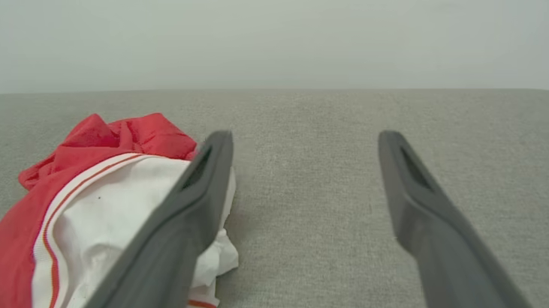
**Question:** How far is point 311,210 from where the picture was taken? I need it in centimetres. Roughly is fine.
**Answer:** 31cm

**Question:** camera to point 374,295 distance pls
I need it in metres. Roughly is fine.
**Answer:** 0.25m

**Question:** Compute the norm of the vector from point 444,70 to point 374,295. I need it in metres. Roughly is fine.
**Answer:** 0.51m

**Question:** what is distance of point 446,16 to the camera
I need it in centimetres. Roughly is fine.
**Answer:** 57cm

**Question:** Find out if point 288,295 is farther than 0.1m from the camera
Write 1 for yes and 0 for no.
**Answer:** 1

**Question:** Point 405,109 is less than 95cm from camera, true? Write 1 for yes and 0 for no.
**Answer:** 1

